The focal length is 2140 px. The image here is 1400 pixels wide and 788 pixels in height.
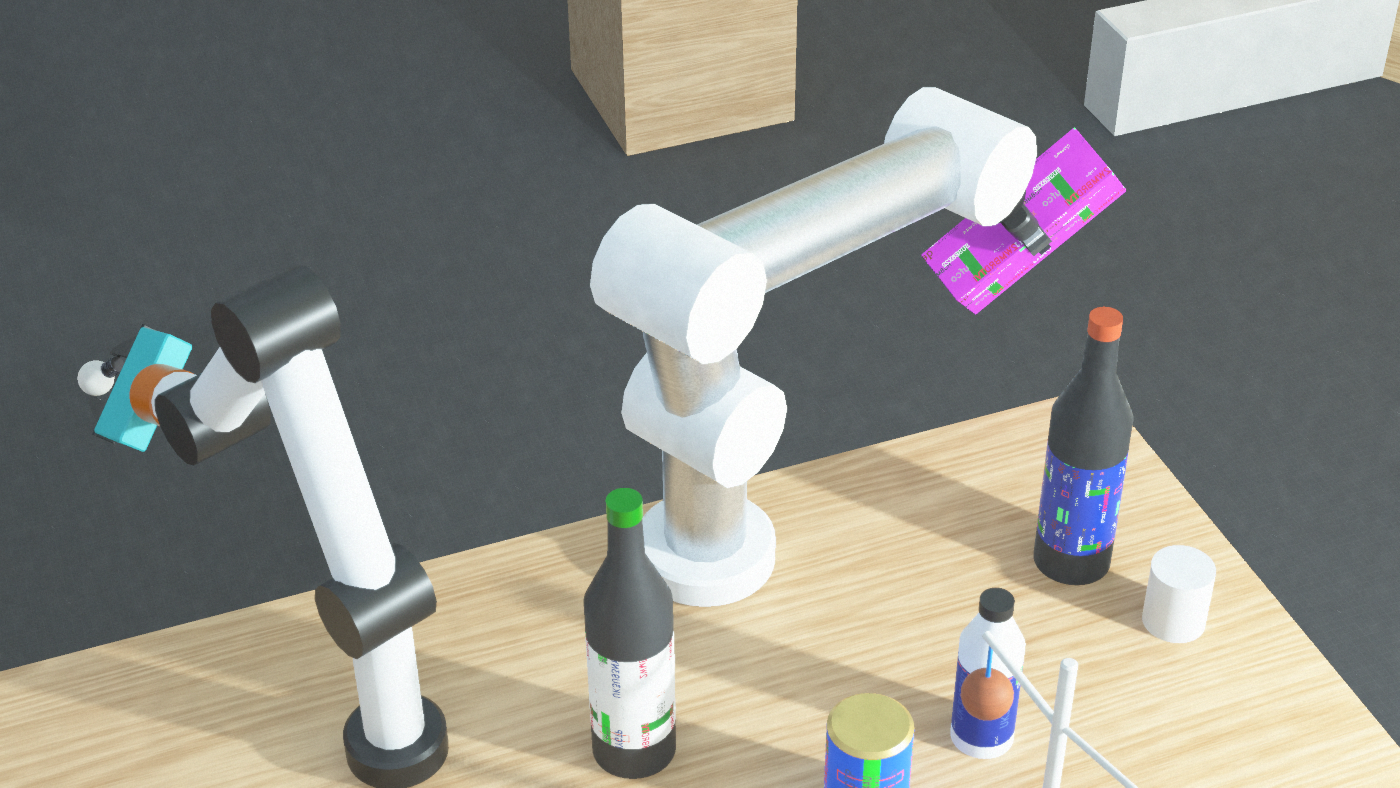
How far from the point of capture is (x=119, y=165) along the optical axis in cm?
399.7

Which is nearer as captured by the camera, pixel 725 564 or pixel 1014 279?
pixel 725 564

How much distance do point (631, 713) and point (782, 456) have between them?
1517 mm

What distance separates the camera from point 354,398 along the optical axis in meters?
3.466

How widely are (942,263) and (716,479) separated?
502 mm

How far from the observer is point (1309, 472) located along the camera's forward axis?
330.9cm

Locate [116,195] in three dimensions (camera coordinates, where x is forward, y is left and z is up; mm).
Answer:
(3921, 1068, 363)

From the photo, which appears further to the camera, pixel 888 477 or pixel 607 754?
pixel 888 477

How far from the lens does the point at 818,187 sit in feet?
6.435

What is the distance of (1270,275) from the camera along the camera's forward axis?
3.703 meters

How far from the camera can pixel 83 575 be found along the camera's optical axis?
315.5 centimetres

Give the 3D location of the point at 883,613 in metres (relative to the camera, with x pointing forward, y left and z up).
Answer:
(2.064, -0.177, -0.211)

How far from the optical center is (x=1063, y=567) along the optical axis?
6.825 feet

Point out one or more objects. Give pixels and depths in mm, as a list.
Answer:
- bottle (1085, 462): 1991 mm
- ball (987, 694): 1719 mm

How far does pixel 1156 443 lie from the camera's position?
11.038 ft

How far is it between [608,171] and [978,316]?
0.781 m

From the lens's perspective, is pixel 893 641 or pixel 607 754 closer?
pixel 607 754

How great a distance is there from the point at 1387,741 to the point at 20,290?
8.411 feet
